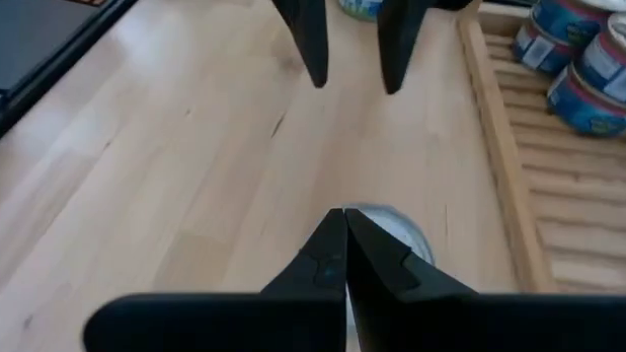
the spot at pixel (125, 10) minus the spot at pixel (456, 131) depth (cm) = 6.0
depth excess of the spot at pixel (457, 210) over the spot at pixel (510, 307) (cm) = 25.0
the spot at pixel (587, 58) z distance from camera (cm) = 30.7
the spot at pixel (367, 84) depth from viewpoint (cm) = 36.3
depth at the spot at pixel (69, 89) (cm) = 32.3
